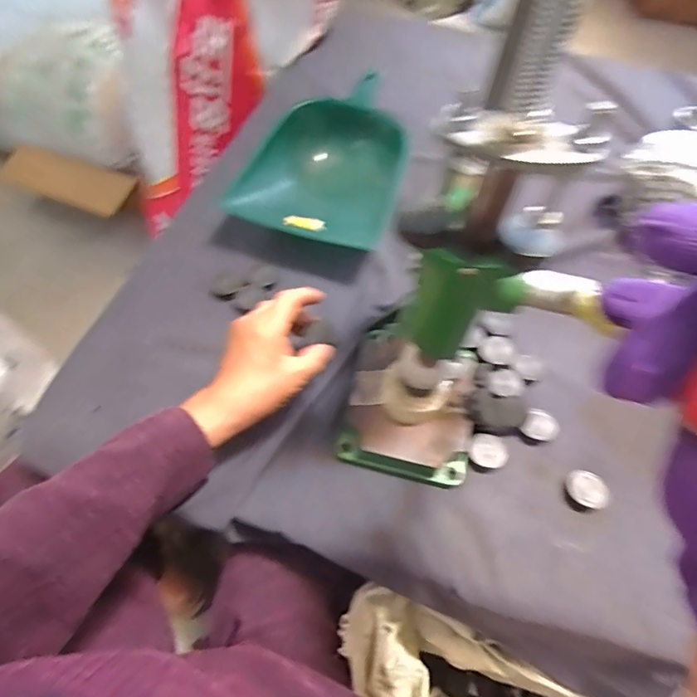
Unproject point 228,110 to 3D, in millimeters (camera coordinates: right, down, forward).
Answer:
(-214, -425, 826)

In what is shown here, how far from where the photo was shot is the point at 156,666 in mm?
304

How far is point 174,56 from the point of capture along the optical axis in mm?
756

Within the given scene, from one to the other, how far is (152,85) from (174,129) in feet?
0.255

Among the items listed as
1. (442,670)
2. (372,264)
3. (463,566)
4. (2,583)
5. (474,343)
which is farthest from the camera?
(442,670)

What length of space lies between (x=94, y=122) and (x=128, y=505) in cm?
113.9

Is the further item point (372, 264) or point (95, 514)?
point (372, 264)

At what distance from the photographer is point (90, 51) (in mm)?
1092

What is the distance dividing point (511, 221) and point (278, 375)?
0.218 meters

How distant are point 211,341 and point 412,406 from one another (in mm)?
237

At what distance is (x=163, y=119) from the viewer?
0.870 meters

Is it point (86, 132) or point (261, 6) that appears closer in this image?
point (261, 6)

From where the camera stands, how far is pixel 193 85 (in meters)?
0.792

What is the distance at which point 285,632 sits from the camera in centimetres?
41.4

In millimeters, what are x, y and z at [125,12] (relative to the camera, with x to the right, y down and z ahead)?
(-363, -548, 753)

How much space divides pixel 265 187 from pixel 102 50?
0.857 metres

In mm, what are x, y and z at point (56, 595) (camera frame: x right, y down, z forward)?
(-198, 168, 315)

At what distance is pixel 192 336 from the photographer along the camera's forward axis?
0.493 m

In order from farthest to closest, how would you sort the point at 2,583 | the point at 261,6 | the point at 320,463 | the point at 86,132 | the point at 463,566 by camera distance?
the point at 86,132, the point at 261,6, the point at 320,463, the point at 463,566, the point at 2,583

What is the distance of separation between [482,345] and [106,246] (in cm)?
137.7

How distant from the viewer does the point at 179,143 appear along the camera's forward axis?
0.876m

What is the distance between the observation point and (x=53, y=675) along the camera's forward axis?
25.7 cm

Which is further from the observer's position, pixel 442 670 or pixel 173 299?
pixel 442 670
